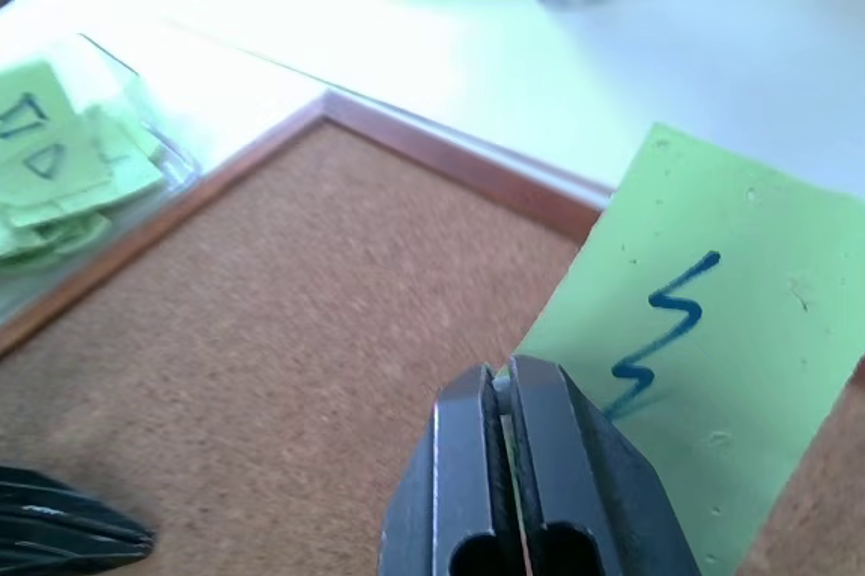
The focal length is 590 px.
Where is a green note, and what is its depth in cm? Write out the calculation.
Pixel: (721, 304)
Edge pixels: (574, 263), (826, 413)
Span in the image = √((826 − 574)² + (413 − 263)²) = 293 px
Real span ≈ 5.2 cm
Distance = focal length × real span ÷ span in the image = 590 × 5.2 ÷ 293 = 10.5 cm
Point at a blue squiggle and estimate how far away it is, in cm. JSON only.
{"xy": [626, 369], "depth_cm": 11.0}
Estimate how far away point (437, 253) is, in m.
0.24
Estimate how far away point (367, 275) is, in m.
0.24
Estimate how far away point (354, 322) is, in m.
0.23
